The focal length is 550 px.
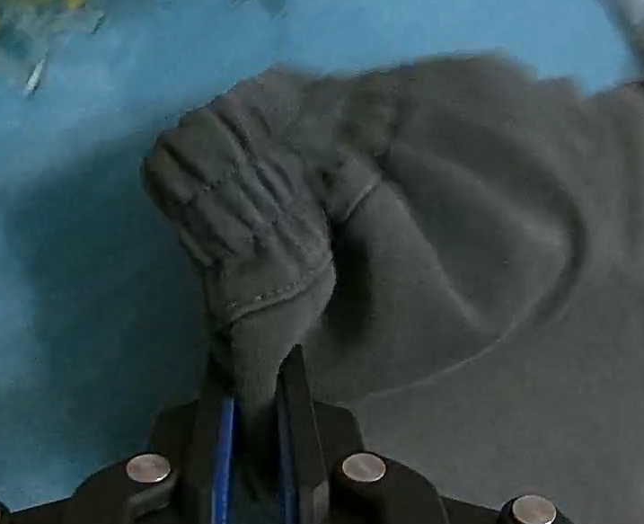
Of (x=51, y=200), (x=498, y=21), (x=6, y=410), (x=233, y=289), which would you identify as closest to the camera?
(x=233, y=289)

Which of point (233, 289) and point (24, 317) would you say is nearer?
point (233, 289)

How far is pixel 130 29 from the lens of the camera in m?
0.199

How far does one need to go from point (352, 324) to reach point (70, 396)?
90 millimetres

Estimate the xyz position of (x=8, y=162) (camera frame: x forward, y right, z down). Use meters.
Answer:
(0.160, -0.103, -0.032)

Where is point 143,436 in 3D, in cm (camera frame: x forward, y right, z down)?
(16.3, -5.5, 5.6)

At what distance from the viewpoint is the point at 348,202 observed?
0.554 ft

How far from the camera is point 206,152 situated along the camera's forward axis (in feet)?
0.429

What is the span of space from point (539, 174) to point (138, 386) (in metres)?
0.180

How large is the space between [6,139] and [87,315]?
2.62 inches

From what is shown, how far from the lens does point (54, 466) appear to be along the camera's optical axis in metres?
0.145

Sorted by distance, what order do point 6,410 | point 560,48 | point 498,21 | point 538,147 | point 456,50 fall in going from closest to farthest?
point 6,410
point 538,147
point 456,50
point 498,21
point 560,48

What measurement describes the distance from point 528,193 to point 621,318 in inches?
5.87

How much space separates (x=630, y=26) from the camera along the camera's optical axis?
52.7 centimetres

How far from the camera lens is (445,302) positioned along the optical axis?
186mm

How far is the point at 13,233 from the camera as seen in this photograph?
0.511 feet

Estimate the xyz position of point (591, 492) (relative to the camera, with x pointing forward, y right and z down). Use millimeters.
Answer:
(270, 157, 133)

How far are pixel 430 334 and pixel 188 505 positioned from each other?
0.409 ft

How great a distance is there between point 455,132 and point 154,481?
170mm

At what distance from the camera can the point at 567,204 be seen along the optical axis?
236 millimetres

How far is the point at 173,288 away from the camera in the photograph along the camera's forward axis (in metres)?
0.182

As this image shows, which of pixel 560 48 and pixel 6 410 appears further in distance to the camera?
pixel 560 48

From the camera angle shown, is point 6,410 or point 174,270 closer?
point 6,410
